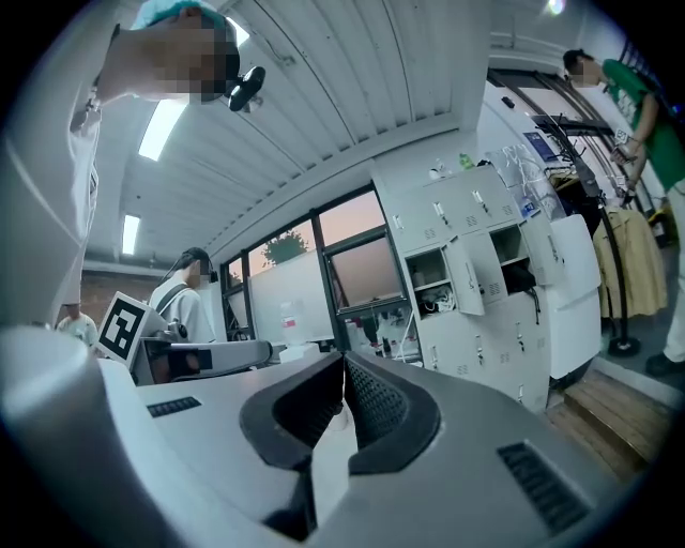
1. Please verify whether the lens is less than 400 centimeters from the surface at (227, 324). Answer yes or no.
yes
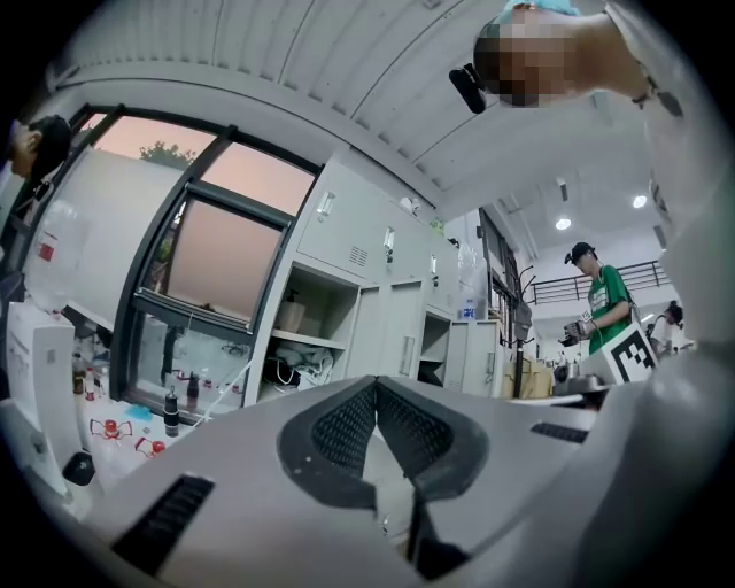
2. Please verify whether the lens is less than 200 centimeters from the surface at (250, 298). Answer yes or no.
yes
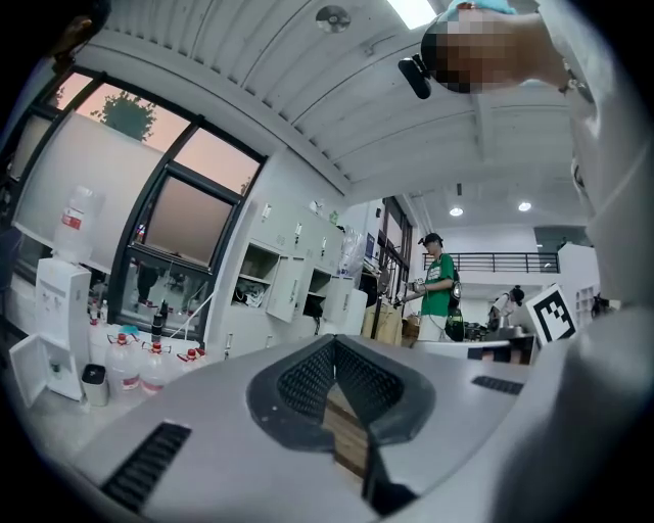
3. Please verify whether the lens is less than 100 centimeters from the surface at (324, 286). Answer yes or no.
no
